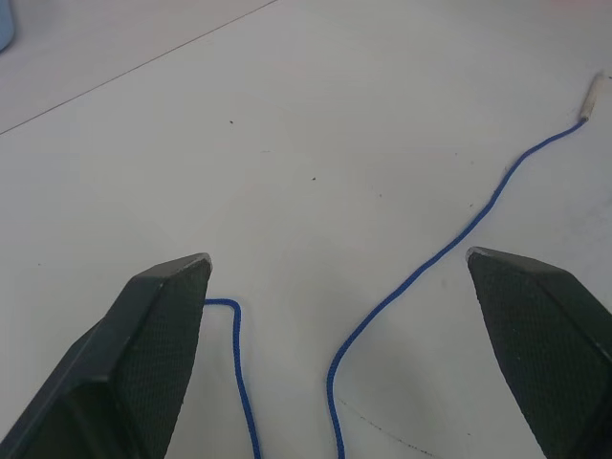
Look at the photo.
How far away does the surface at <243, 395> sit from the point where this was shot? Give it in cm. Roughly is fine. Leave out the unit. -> 13
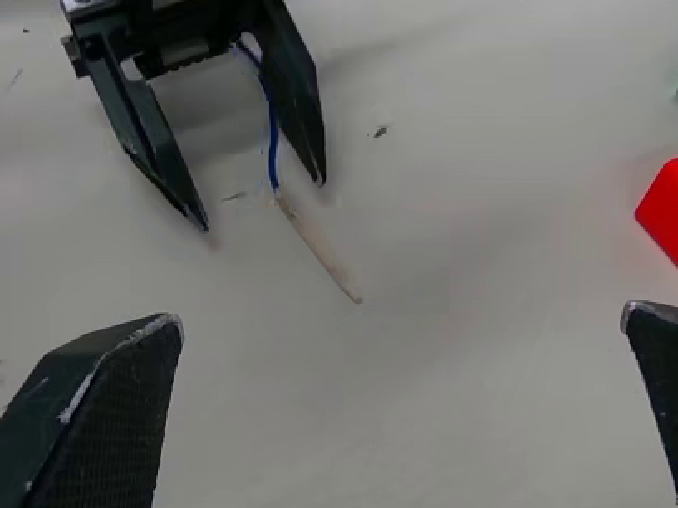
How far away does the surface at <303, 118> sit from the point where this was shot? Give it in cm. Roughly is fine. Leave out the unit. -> 23
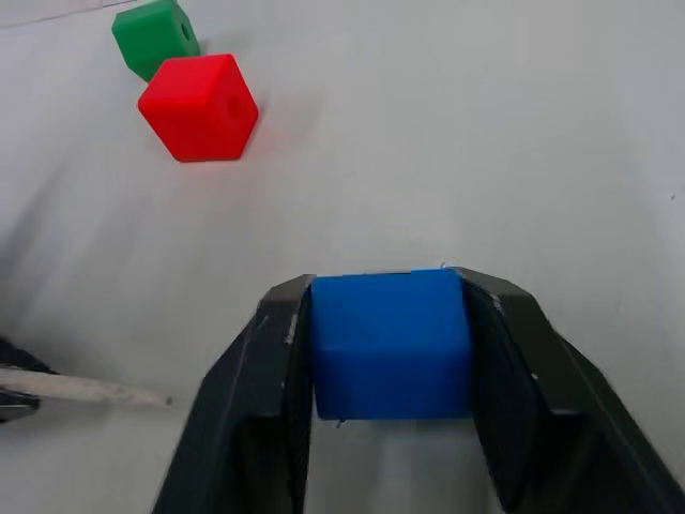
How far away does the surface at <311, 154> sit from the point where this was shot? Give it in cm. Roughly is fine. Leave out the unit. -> 16
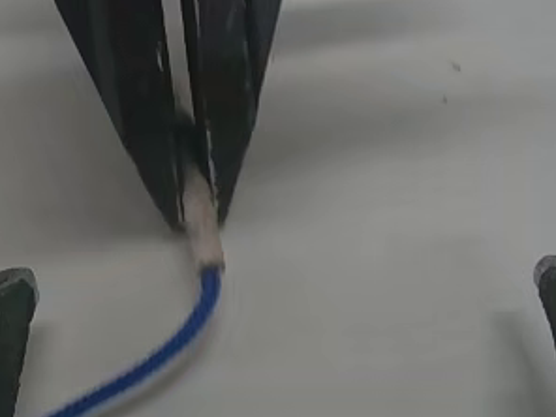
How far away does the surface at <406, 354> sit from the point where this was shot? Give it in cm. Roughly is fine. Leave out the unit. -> 11
